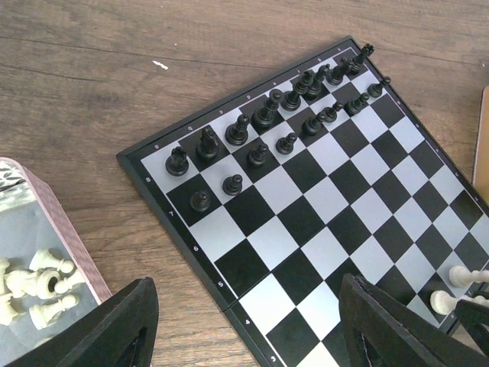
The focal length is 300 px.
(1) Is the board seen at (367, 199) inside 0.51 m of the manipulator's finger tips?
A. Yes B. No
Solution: A
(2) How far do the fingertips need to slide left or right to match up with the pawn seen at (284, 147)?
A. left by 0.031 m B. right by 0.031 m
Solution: B
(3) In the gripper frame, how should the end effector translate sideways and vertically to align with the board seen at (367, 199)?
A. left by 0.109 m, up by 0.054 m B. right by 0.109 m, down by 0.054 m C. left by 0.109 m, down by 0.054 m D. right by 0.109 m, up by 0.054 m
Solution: B
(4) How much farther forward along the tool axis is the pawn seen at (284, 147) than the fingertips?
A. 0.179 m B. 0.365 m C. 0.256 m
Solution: A
